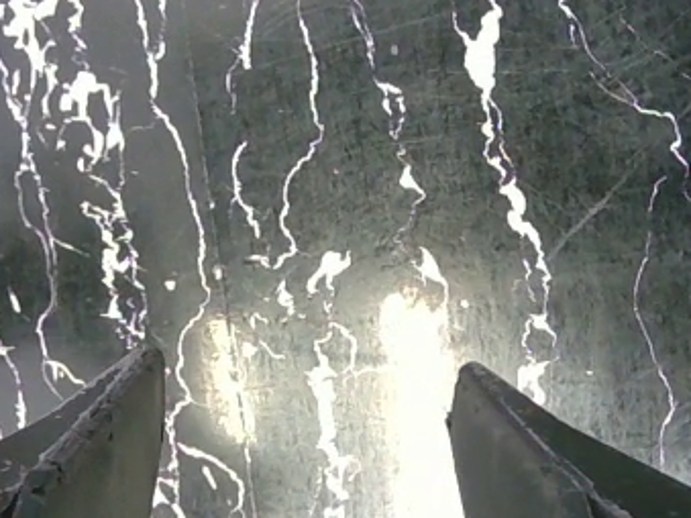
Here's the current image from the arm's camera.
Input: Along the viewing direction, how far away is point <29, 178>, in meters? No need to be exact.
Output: 0.39
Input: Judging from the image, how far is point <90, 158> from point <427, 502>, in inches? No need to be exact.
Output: 9
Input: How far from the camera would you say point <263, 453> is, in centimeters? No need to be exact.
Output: 35
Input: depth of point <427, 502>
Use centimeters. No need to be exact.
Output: 31
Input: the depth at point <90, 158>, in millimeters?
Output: 374
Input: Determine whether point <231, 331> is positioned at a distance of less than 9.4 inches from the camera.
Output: no
